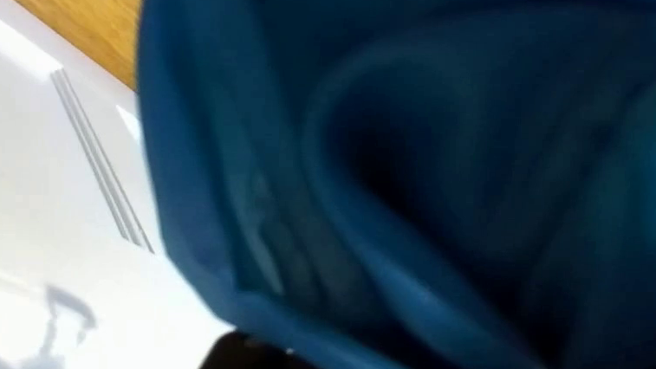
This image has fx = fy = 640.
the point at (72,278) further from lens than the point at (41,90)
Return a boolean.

False

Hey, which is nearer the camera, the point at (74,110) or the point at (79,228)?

The point at (79,228)

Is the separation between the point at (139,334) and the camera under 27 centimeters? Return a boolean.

False

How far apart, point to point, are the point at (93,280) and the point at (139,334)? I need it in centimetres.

Roughly 6.3 centimeters

